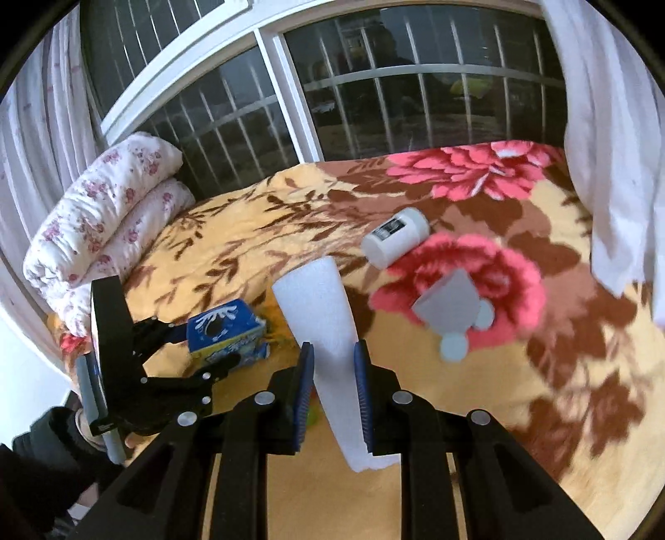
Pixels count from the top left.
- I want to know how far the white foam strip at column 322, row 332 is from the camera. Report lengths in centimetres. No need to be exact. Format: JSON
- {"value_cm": 13}
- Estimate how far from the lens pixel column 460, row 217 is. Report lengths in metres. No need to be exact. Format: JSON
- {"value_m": 0.33}
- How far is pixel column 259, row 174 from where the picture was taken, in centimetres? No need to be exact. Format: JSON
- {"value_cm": 77}
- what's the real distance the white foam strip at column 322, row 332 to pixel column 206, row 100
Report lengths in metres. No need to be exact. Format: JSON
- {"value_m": 0.87}
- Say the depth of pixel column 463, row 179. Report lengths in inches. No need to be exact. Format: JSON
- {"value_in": 15}
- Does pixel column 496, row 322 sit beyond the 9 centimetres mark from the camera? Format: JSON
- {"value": true}
